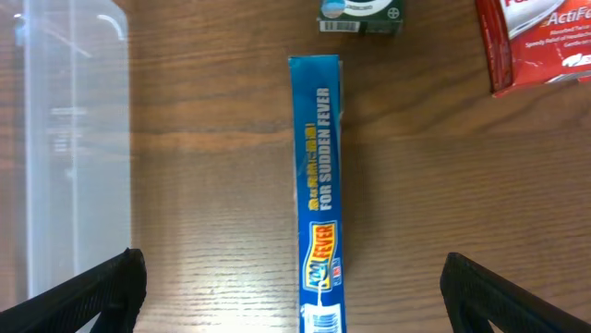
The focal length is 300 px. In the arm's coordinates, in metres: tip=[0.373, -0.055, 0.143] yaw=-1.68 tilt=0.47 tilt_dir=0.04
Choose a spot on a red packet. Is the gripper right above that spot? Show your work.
Red packet: at (540, 42)
Spot straight below the gripper: (301, 240)
Error right in the image ≈ 0.158 m
Error up in the image ≈ 0.122 m
Image right, in the arm's axes = (cos(yaw), sin(yaw)) = (cos(-1.68), sin(-1.68)) = (-0.109, -0.994)
Image up, in the arm's axes = (-sin(yaw), cos(yaw)) = (0.994, -0.109)
Move = error right * image right + error up * image up = 0.158 * (-0.109, -0.994) + 0.122 * (0.994, -0.109) = (0.104, -0.170) m
New position = tip + move = (0.373, -0.055) + (0.104, -0.170) = (0.477, -0.225) m
Length of the move = sqrt(0.104^2 + (-0.170)^2) = 0.199 m
Lined up (within 0.02 m)? 0.199 >= 0.02, so no
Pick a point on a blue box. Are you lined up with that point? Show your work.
Blue box: at (319, 185)
Spot straight below the gripper: (301, 240)
Error right in the image ≈ 0.008 m
Error up in the image ≈ 0.027 m
Image right, in the arm's axes = (cos(yaw), sin(yaw)) = (cos(-1.68), sin(-1.68)) = (-0.109, -0.994)
Image up, in the arm's axes = (-sin(yaw), cos(yaw)) = (0.994, -0.109)
Move = error right * image right + error up * image up = 0.008 * (-0.109, -0.994) + 0.027 * (0.994, -0.109) = (0.026, -0.011) m
New position = tip + move = (0.373, -0.055) + (0.026, -0.011) = (0.399, -0.066) m
Length of the move = sqrt(0.026^2 + (-0.011)^2) = 0.028 m
Lined up (within 0.02 m)? 0.028 >= 0.02, so no
